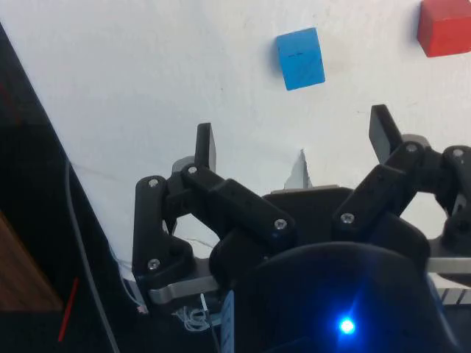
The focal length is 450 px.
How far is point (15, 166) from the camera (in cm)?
159.3
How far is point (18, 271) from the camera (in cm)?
101.1
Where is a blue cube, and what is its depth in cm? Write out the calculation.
Location: (299, 55)
Edge pixels: (294, 32), (307, 85)
Size in pixels = √((307 − 294)² + (85 − 32)²) = 55 px
Actual size ≈ 6.6 cm
Depth = focal length × actual size ÷ size in pixels = 450 × 6.6 ÷ 55 = 54.0 cm
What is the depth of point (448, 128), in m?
0.66
